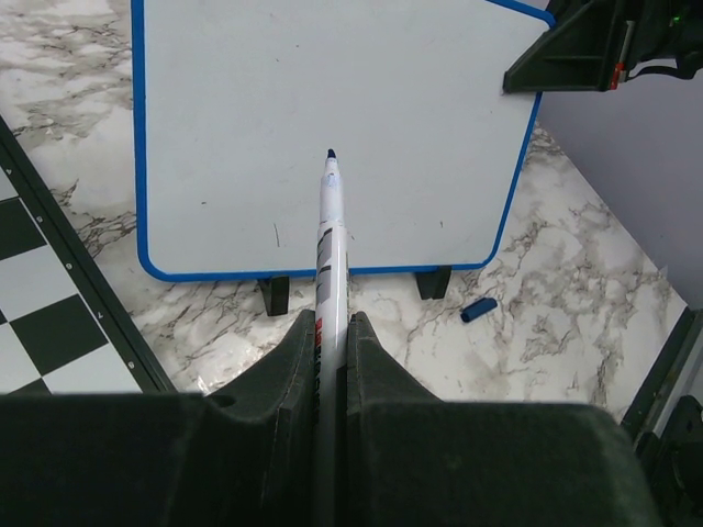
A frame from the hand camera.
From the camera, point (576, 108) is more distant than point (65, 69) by 0.294 metres.
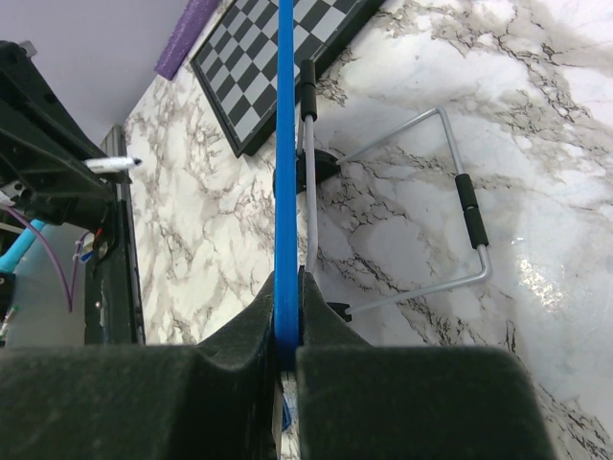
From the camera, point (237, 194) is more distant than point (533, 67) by 0.189 metres.
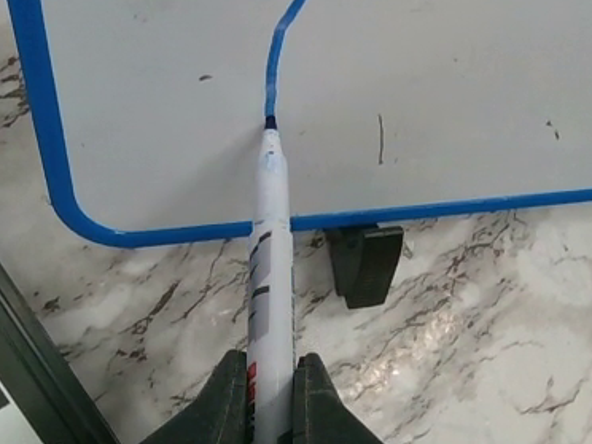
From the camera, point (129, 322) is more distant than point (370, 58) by 0.034 metres.
